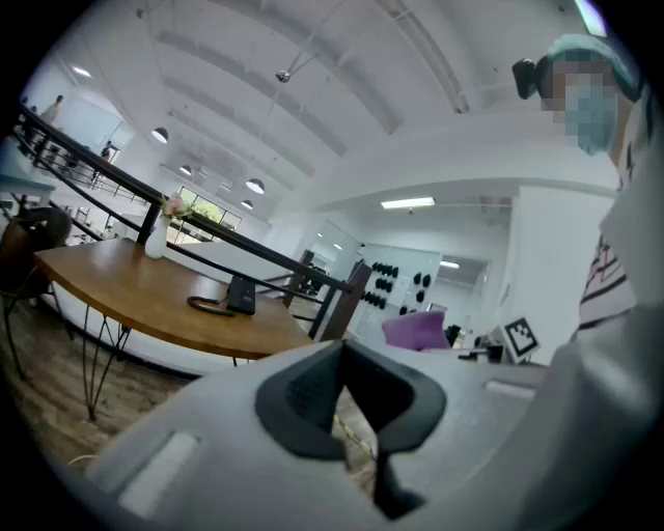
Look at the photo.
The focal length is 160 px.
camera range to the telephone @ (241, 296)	76 cm
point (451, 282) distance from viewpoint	378 cm
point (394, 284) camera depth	410 cm
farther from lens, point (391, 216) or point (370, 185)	Point (391, 216)
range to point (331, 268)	499 cm
